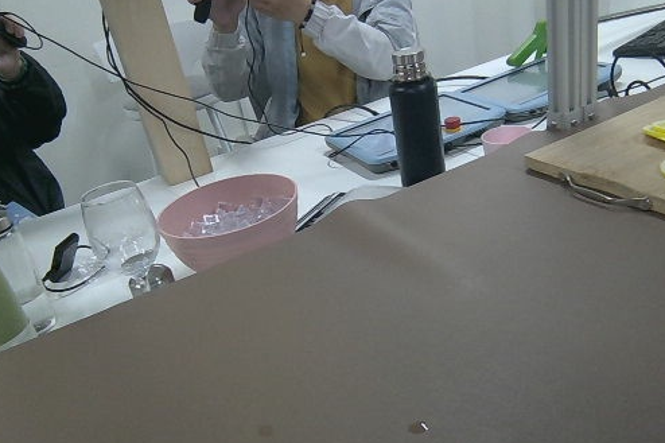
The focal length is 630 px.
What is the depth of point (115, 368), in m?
0.556
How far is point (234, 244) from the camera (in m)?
0.775
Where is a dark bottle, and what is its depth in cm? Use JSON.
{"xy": [415, 103], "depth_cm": 89.3}
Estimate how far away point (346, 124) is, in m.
1.387
